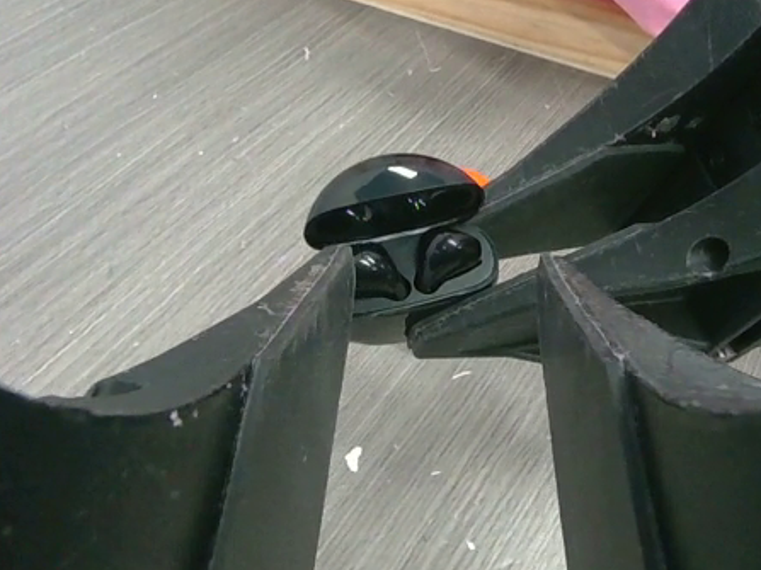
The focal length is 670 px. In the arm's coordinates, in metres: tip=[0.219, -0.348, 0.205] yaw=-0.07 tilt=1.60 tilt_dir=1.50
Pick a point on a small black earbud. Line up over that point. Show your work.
Small black earbud: pixel (448, 254)
Going straight down, the gripper lands at: (431, 326)
Offset right in the image ≈ 0.003 m
Offset up in the image ≈ 0.013 m
Image right, in the arm's axes = (cos(yaw), sin(yaw)) = (cos(-0.07), sin(-0.07)) = (0.998, -0.070)
Image up, in the arm's axes = (-sin(yaw), cos(yaw)) = (0.070, 0.998)
Move = offset right × image right + offset up × image up = 0.003 × (0.998, -0.070) + 0.013 × (0.070, 0.998) = (0.004, 0.013) m
Target = tip + move = (0.219, -0.348) + (0.004, 0.013) = (0.223, -0.335) m
Distance to move = √(0.004² + 0.013²) = 0.014 m
Lined up before the move (within 0.02 m)? 0.014 < 0.02, so yes
